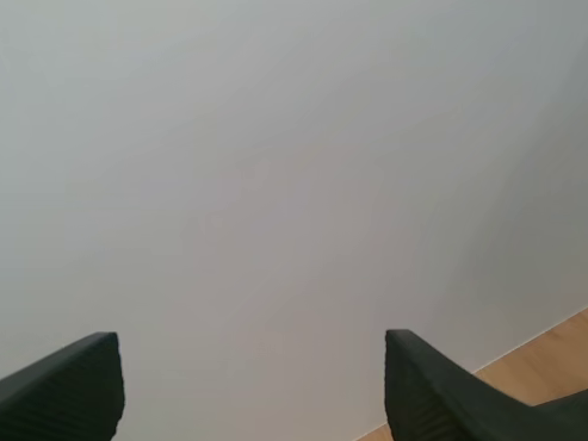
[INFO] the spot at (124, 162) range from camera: 411 mm.
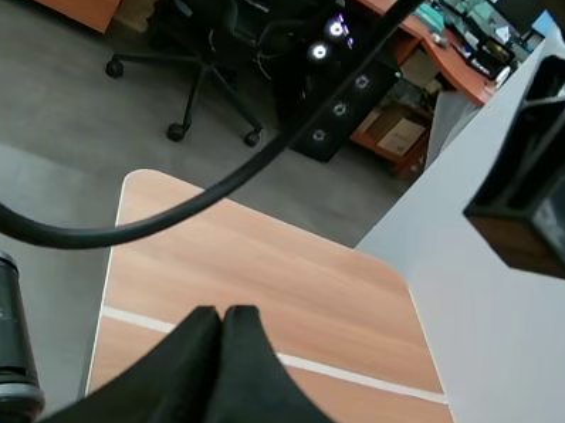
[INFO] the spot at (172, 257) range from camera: 568 mm.
